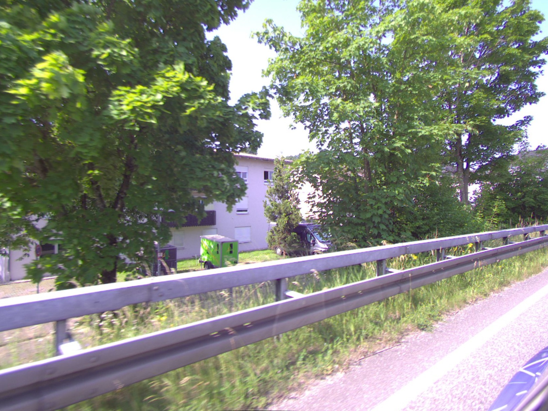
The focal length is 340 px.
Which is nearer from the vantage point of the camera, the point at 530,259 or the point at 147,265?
the point at 530,259

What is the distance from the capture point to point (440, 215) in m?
9.01

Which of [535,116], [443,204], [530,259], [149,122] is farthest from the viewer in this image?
[535,116]

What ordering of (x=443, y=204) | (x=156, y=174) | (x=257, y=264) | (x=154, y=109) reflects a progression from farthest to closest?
1. (x=257, y=264)
2. (x=443, y=204)
3. (x=156, y=174)
4. (x=154, y=109)

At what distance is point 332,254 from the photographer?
801 centimetres

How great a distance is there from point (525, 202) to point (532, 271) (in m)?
13.8

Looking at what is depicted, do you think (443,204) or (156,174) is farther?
(443,204)

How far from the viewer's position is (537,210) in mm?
19283

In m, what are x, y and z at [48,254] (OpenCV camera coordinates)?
(-3.25, 0.68, 4.75)

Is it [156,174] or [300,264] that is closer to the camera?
[156,174]

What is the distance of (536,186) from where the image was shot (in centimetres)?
1719

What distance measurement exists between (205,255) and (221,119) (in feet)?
58.1

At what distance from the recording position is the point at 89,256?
14.6ft

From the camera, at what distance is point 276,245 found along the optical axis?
24923 millimetres

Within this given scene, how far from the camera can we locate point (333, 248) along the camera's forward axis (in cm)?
722

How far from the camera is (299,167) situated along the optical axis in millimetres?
8403

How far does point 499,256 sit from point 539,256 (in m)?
2.26

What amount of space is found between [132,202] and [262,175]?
1113 inches

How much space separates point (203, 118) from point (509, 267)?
6.99m

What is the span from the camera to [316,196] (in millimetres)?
9870

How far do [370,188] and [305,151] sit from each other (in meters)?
2.24

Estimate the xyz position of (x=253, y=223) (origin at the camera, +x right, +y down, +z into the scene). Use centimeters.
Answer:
(-194, 168, 3216)

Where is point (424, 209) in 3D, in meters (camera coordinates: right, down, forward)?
(3.92, 0.10, 9.10)
